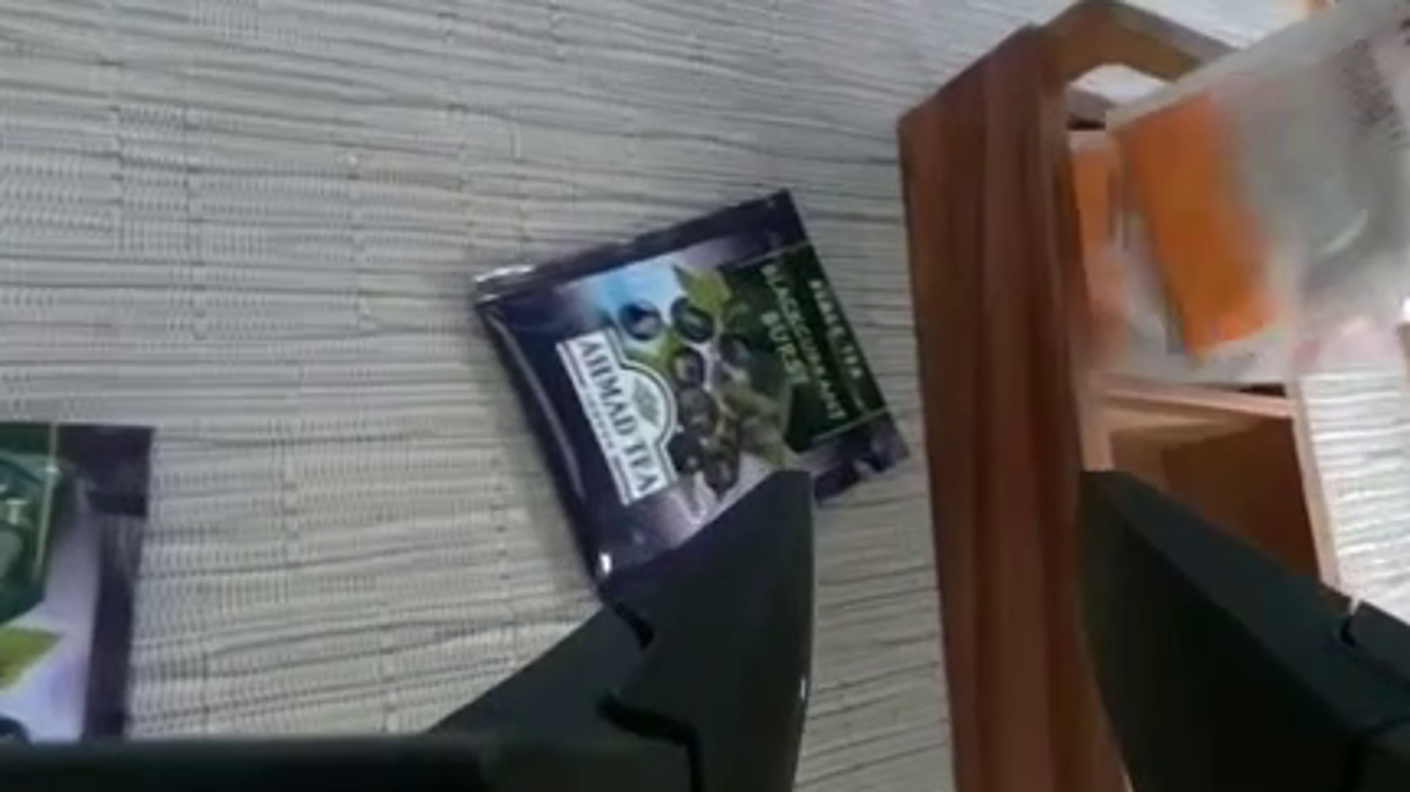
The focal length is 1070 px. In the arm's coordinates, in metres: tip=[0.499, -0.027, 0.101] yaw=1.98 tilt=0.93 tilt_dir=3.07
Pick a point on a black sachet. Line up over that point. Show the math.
Black sachet: at (698, 378)
Where the gripper would land: (614, 645)
Offset right in the picture: about 0.011 m
Offset up in the picture: about 0.053 m
Picture right, in the arm's axes = (cos(yaw), sin(yaw)) = (cos(1.98), sin(1.98)) = (-0.398, 0.917)
Picture up, in the arm's axes = (-sin(yaw), cos(yaw)) = (-0.917, -0.398)
Move = offset right * picture right + offset up * picture up = 0.011 * (-0.398, 0.917) + 0.053 * (-0.917, -0.398) = (-0.053, -0.011) m
Goal = tip + move = (0.499, -0.027) + (-0.053, -0.011) = (0.446, -0.038) m
Distance to move = sqrt((-0.053)^2 + (-0.011)^2) = 0.054 m
Lined up already (within 0.02 m)? 0.054 >= 0.02, so no
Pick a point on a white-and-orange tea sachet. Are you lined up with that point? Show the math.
White-and-orange tea sachet: at (1287, 181)
Where the gripper would land: (614, 645)
Offset right in the picture: about 0.114 m
Offset up in the picture: about 0.098 m
Picture right, in the arm's axes = (cos(yaw), sin(yaw)) = (cos(1.98), sin(1.98)) = (-0.398, 0.917)
Picture up, in the arm's axes = (-sin(yaw), cos(yaw)) = (-0.917, -0.398)
Move = offset right * picture right + offset up * picture up = 0.114 * (-0.398, 0.917) + 0.098 * (-0.917, -0.398) = (-0.135, 0.066) m
Goal = tip + move = (0.499, -0.027) + (-0.135, 0.066) = (0.364, 0.039) m
Distance to move = sqrt((-0.135)^2 + 0.066^2) = 0.150 m
Lined up (within 0.02 m)? 0.150 >= 0.02, so no
